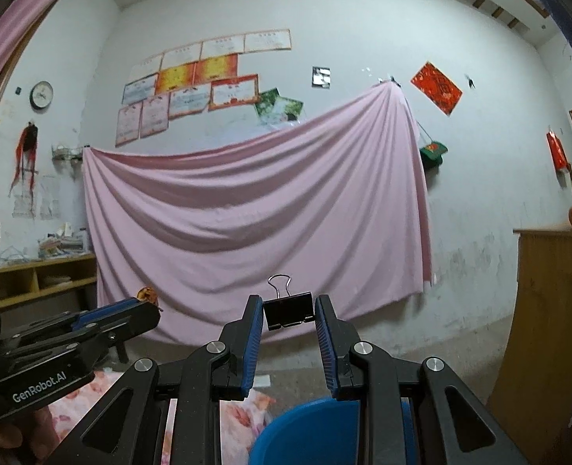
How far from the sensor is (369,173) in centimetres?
106.6

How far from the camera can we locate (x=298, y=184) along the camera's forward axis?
1.08 m

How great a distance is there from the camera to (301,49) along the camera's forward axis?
1128mm

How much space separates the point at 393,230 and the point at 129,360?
5.590ft

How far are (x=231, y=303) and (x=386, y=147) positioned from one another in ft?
3.44

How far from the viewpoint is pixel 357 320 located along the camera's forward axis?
112.1 centimetres

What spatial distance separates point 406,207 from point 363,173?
25.8cm

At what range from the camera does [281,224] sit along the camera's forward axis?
1085 mm

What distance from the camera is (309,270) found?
106.1 centimetres

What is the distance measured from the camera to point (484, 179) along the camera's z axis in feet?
3.57

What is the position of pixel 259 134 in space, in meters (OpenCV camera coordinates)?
(-0.130, -0.491, 1.130)

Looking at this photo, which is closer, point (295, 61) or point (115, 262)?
point (115, 262)

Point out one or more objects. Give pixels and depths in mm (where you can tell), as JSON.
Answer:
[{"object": "black binder clip", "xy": [288, 310], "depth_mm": 116}, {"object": "wooden cabinet", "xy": [554, 331]}]

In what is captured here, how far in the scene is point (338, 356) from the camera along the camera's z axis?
2.96 inches

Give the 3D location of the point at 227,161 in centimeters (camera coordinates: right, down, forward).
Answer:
(-27.5, -33.4, 107.8)

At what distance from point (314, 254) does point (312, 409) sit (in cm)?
77.2

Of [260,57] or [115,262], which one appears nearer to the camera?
[115,262]
